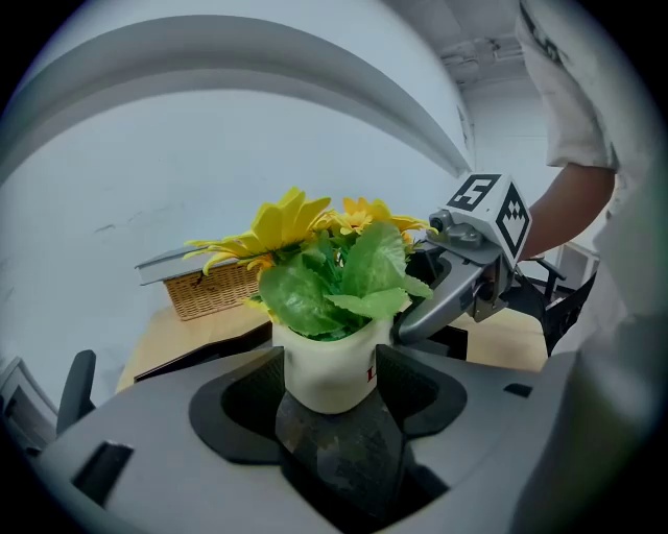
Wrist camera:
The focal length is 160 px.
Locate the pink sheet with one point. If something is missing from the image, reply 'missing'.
missing
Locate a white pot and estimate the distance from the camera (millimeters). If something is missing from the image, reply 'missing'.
(326,368), 84 millimetres
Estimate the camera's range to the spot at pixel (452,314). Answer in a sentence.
The camera sees the spot at pixel (452,314) at a depth of 102 millimetres.
